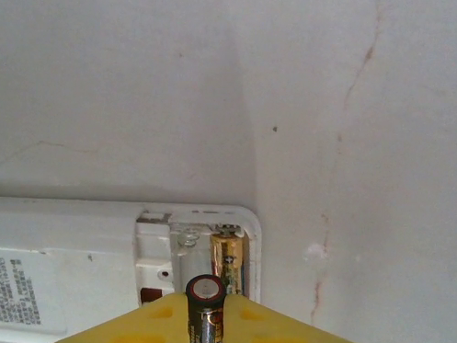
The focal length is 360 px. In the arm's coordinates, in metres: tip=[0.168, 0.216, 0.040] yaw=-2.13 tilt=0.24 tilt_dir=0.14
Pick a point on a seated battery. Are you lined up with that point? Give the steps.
Seated battery: at (228, 262)
Where the gripper would land: (208, 313)
Error right in the picture ≈ 0.003 m
Error up in the picture ≈ 0.007 m
Picture right, in the arm's axes = (cos(yaw), sin(yaw)) = (cos(-2.13), sin(-2.13)) = (-0.531, -0.848)
Picture up, in the arm's axes = (-sin(yaw), cos(yaw)) = (0.848, -0.531)
Move = error right × picture right + error up × picture up = 0.003 × (-0.531, -0.848) + 0.007 × (0.848, -0.531) = (0.004, -0.006) m
Goal = tip + move = (0.168, 0.216) + (0.004, -0.006) = (0.172, 0.210) m
Distance to move = √(0.004² + (-0.006)²) = 0.007 m
Lined up (within 0.02 m)? 0.007 < 0.02, so yes
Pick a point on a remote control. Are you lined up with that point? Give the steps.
Remote control: at (49, 267)
Where the gripper would land: (208, 313)
Error right in the picture ≈ -0.052 m
Error up in the picture ≈ 0.003 m
Picture right, in the arm's axes = (cos(yaw), sin(yaw)) = (cos(-2.13), sin(-2.13)) = (-0.531, -0.848)
Picture up, in the arm's axes = (-sin(yaw), cos(yaw)) = (0.848, -0.531)
Move = error right × picture right + error up × picture up = -0.052 × (-0.531, -0.848) + 0.003 × (0.848, -0.531) = (0.030, 0.043) m
Goal = tip + move = (0.168, 0.216) + (0.030, 0.043) = (0.198, 0.259) m
Distance to move = √(0.030² + 0.043²) = 0.052 m
Lined up (within 0.02 m)? 0.052 ≥ 0.02, so no
